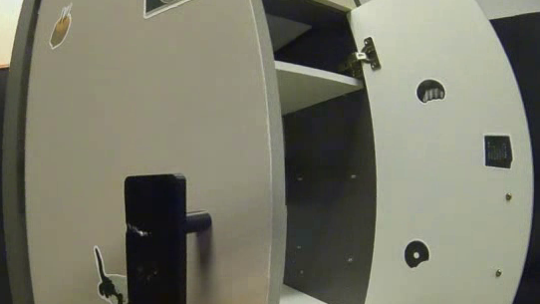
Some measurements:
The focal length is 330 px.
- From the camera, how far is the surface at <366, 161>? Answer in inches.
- I'd estimate 6.2 in.
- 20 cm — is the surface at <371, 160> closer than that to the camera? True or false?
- true
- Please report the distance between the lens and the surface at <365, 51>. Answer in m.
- I'd say 0.150 m.
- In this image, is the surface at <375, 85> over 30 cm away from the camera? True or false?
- false
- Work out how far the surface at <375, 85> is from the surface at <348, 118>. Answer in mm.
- They're about 29 mm apart.
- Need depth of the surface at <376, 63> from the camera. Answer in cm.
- It's roughly 14.6 cm from the lens.
